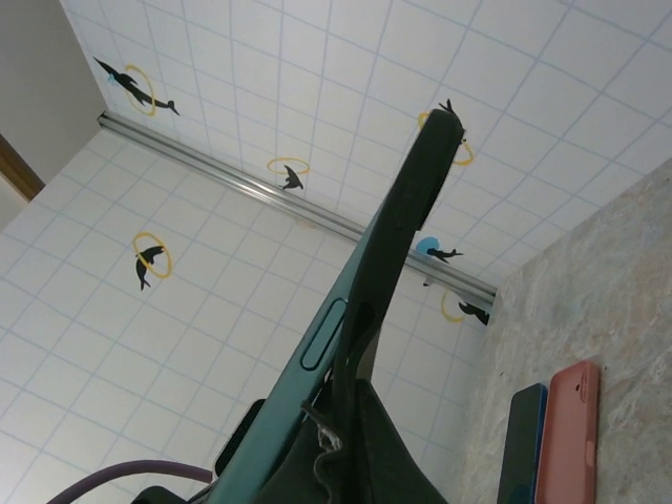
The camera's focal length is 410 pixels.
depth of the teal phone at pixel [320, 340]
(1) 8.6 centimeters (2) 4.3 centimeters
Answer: 1
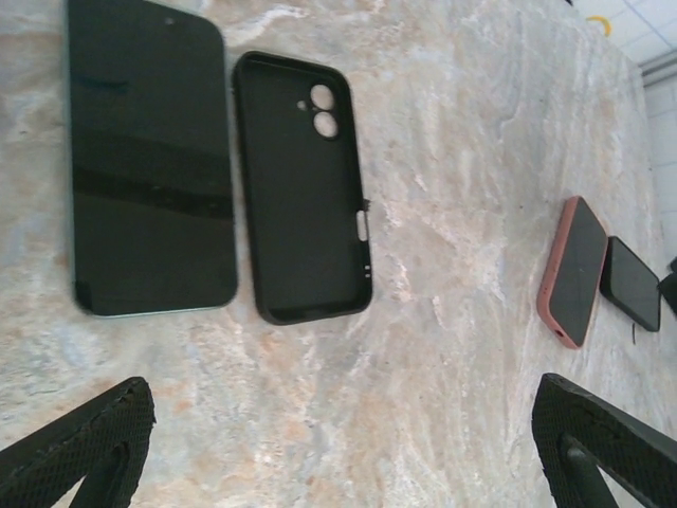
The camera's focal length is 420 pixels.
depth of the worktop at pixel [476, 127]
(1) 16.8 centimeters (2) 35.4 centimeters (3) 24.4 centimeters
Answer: 2
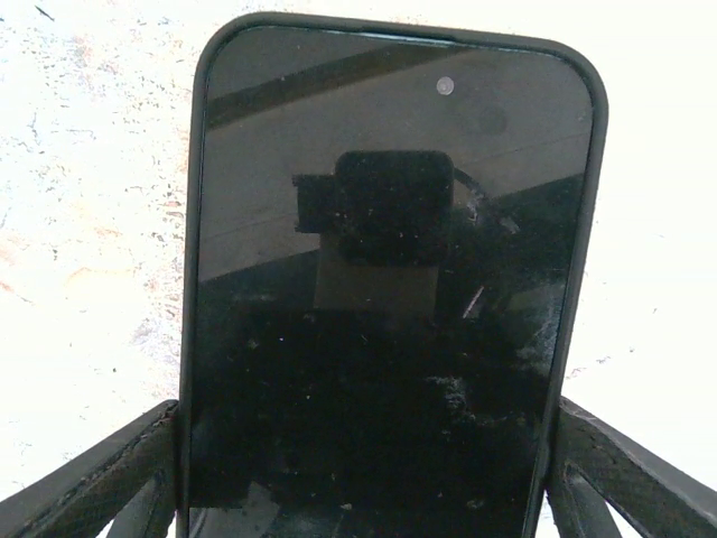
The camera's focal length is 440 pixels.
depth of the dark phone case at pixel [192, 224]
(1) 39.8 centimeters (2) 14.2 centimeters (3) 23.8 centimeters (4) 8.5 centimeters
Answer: 4
